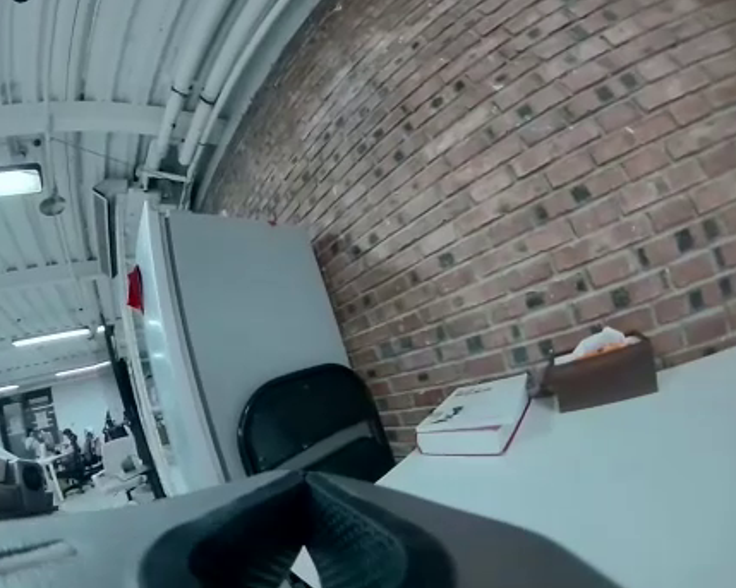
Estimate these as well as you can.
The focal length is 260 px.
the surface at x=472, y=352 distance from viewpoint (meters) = 0.69
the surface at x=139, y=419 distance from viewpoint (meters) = 1.29
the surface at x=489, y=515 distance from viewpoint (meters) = 0.25
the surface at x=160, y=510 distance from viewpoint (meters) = 0.04
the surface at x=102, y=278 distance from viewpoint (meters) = 2.08
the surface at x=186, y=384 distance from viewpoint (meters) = 0.45
